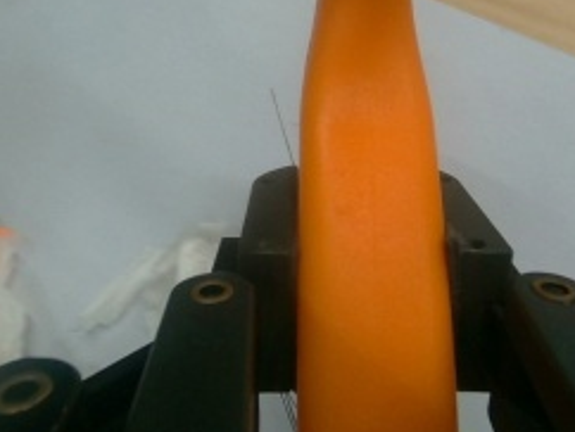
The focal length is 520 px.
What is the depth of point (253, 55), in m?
0.254
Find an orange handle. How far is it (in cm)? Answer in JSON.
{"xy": [378, 390], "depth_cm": 6.9}
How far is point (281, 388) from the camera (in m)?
0.079
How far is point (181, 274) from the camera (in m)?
0.193
